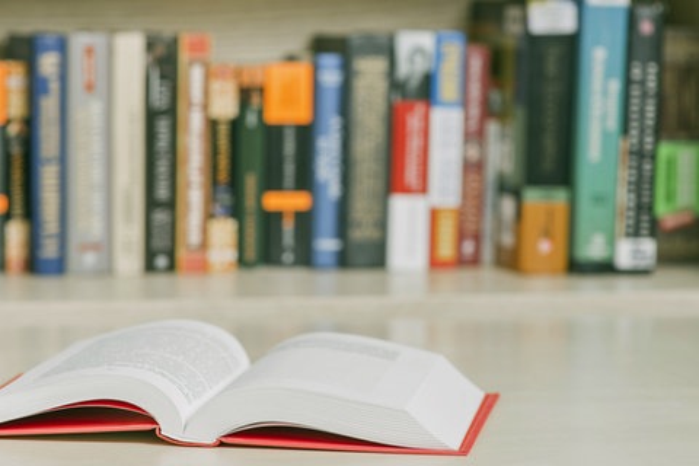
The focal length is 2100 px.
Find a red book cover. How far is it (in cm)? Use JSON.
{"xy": [146, 423], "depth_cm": 126.0}
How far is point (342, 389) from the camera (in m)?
1.258
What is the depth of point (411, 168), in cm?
191.4
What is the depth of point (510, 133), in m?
1.934
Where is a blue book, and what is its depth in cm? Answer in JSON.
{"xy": [48, 153], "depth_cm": 185.1}
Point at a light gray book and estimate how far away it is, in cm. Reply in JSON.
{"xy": [128, 150], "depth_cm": 185.5}
